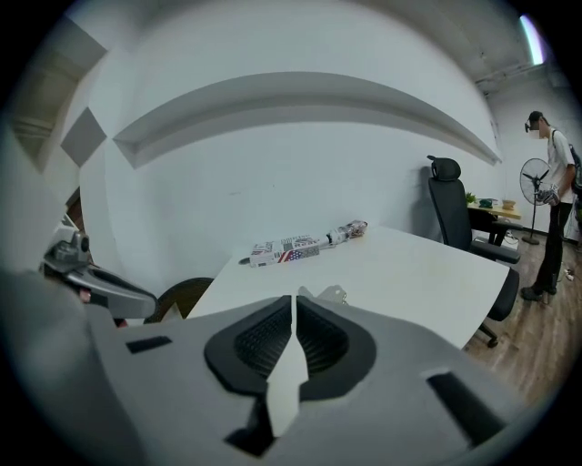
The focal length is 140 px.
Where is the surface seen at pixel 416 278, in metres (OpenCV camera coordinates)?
(0.299, 0.117, 0.252)

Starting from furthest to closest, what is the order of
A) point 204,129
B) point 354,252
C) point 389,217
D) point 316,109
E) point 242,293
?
1. point 389,217
2. point 316,109
3. point 204,129
4. point 354,252
5. point 242,293

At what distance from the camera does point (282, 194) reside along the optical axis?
611 mm

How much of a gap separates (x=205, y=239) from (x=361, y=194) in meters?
0.815

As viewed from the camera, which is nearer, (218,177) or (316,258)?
(316,258)

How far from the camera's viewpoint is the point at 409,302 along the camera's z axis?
0.198 meters

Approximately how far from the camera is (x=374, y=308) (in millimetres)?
216

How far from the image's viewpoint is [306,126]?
563 mm

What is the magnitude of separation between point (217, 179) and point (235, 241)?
0.977 feet

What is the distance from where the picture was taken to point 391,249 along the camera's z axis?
0.417 meters

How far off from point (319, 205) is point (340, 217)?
0.129 meters

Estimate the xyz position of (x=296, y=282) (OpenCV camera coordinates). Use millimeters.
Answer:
(12, 143, 353)

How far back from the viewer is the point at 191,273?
62.0cm

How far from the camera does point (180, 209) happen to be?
557 millimetres

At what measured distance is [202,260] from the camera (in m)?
0.616

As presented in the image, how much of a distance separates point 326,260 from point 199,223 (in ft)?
1.936

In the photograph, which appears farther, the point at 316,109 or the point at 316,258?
the point at 316,109
